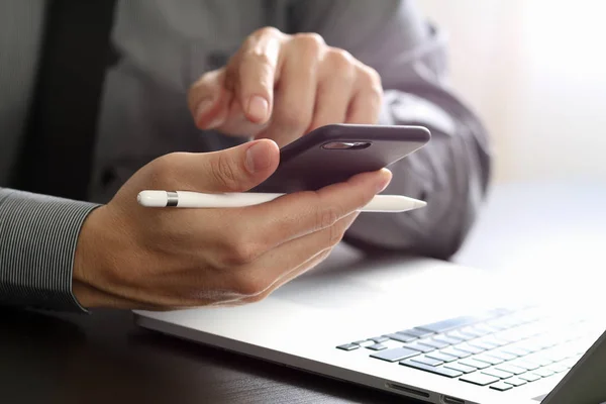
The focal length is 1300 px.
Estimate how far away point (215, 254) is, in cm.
74.8
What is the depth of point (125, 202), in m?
0.77
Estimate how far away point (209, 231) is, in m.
0.73
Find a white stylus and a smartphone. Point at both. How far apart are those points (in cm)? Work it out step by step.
White stylus: at (259, 199), depth: about 75.1 cm
Smartphone: at (341, 155), depth: about 74.0 cm
Offset in the image plane: about 5.4 cm
Depth offset = 75.1 - 74.0 = 1.1 cm
Distance = sqrt(offset in the image plane^2 + depth offset^2) = sqrt(5.4^2 + 1.1^2) = 5.5 cm
